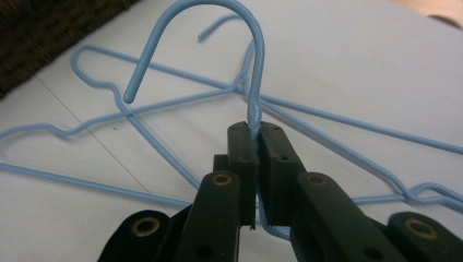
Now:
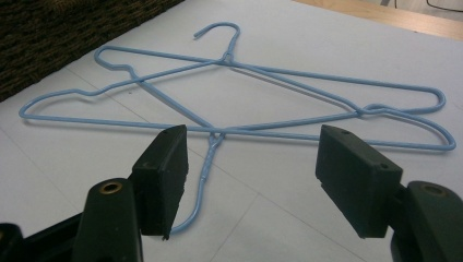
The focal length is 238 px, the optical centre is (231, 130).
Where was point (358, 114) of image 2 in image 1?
[405, 198]
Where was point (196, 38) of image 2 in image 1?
[200, 41]
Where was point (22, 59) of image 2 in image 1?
out of view
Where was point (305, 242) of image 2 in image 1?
out of view
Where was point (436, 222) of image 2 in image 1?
on the gripper
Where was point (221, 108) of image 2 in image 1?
hidden
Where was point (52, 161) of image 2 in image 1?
[24, 228]
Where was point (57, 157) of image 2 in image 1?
[29, 224]
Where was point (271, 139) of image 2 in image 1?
hidden
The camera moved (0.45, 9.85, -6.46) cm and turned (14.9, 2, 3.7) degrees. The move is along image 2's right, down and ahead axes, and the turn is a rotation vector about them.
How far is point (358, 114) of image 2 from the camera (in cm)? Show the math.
Match in image 1: (405, 198)
Lens distortion: small
With the camera's turn undone = (405, 198) rotated by (-14.9, -2, -3.7) degrees = (417, 256)
Shift in y = 256 - 114 = 142 px
Pixels from centre = 256 - 130 = 126 px
Depth = (focal length * move down - pixels from centre * move ahead) / shift = (238 * 9.85 - 126 * (-6.46)) / 142 = (2344.3 - (-813.96)) / 142 = 3158.26 / 142 = 22.2 cm
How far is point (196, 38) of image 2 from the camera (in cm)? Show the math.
Match in image 1: (200, 41)
Lens distortion: small
With the camera's turn undone = (200, 41) rotated by (-14.9, -2, -3.7) degrees = (190, 109)
Shift in y = 109 - 38 = 71 px
Pixels from centre = 109 - 130 = -21 px
Depth = (focal length * move down - pixels from centre * move ahead) / shift = (238 * 9.85 - (-21) * (-6.46)) / 71 = (2344.3 - 135.66) / 71 = 2208.64 / 71 = 31.1 cm
